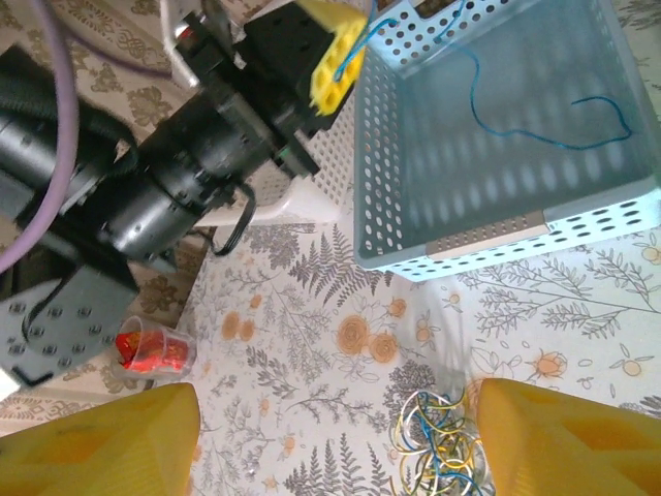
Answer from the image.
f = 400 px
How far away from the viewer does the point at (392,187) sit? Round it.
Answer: 41 cm.
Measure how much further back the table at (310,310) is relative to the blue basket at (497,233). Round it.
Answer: 21 cm.
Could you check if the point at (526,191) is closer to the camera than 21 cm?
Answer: No.
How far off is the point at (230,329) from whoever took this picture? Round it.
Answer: 55 cm.
